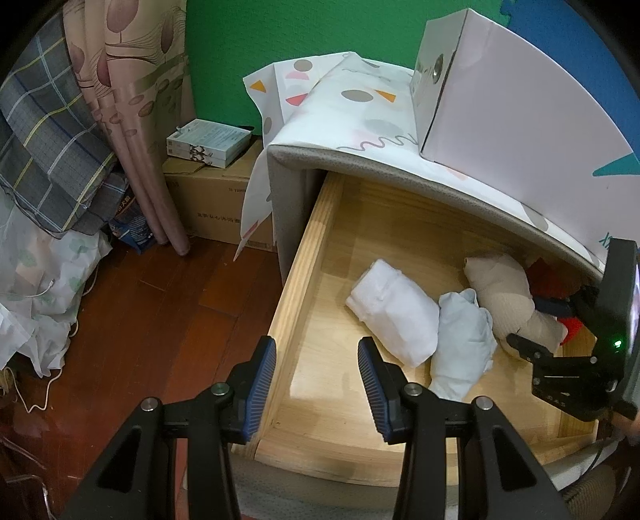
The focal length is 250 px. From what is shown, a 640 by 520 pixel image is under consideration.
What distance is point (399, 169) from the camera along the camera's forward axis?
0.13 metres

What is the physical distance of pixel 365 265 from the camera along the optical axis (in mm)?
257

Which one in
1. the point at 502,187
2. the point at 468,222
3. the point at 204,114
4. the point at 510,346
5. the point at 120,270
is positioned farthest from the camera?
the point at 120,270

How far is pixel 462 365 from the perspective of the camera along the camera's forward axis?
176 mm

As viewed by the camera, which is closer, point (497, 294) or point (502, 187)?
point (502, 187)

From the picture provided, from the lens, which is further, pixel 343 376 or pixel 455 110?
pixel 343 376

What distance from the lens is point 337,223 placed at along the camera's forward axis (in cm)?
28.2

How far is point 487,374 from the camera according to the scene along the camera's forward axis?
205 mm

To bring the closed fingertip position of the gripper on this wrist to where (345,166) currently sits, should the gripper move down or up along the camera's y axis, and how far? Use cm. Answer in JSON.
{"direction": "up", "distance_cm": 10.1}

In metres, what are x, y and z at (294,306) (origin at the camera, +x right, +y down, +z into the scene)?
(-0.014, 0.021, 0.158)

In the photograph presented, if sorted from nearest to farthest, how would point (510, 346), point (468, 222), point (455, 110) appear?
point (455, 110)
point (510, 346)
point (468, 222)

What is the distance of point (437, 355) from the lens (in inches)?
7.58

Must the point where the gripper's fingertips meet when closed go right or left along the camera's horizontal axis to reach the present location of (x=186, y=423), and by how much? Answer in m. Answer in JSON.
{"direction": "left", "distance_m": 0.042}

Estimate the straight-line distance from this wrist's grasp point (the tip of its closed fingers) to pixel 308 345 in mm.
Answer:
88

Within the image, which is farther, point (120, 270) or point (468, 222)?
point (120, 270)

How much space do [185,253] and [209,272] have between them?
86mm

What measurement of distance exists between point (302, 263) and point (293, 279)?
0.01m

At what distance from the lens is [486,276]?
21.5 cm

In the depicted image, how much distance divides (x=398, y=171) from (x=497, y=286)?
0.18 meters

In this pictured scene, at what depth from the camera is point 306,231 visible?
7.43 inches

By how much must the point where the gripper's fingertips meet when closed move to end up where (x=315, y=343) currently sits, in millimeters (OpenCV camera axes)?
(0, 27, 85)

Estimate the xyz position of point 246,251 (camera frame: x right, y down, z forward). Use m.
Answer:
(-0.183, -0.060, 0.628)

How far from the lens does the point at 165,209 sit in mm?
441

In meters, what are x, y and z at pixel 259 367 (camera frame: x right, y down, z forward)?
(-0.022, 0.036, 0.091)

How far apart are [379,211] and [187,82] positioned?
1.733ft

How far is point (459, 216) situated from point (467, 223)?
0.056 ft

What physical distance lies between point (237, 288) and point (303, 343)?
405 mm
